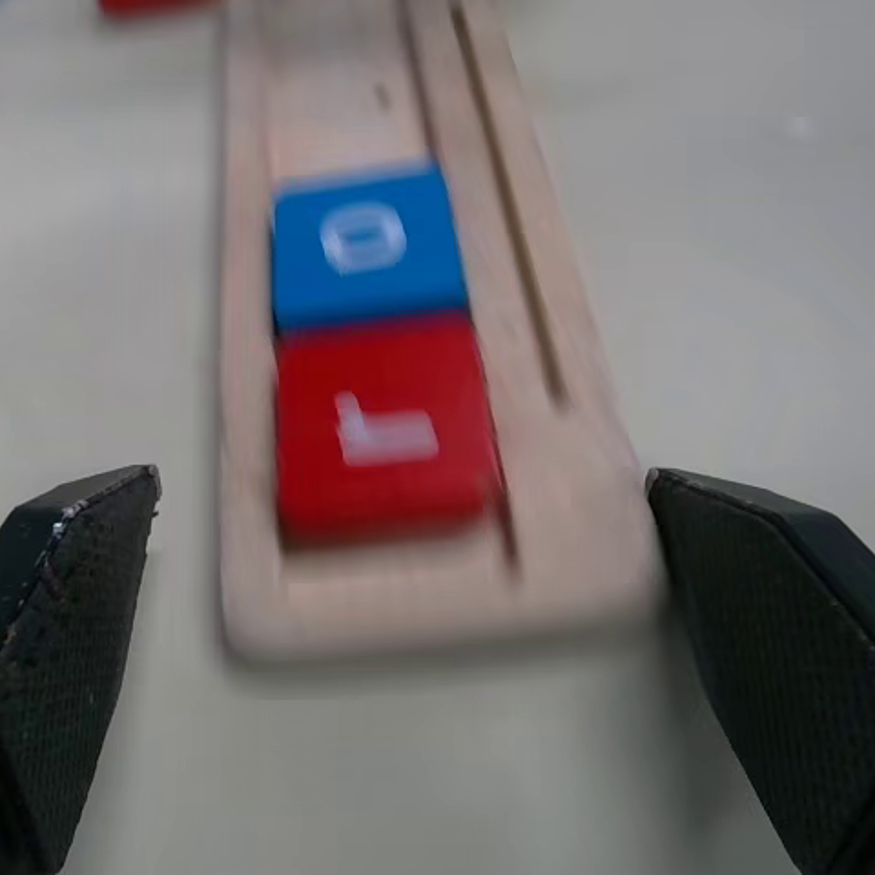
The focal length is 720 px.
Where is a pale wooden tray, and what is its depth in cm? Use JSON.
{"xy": [339, 82], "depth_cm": 15.0}
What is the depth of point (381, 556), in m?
0.10
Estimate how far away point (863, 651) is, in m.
0.06
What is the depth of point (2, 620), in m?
0.06
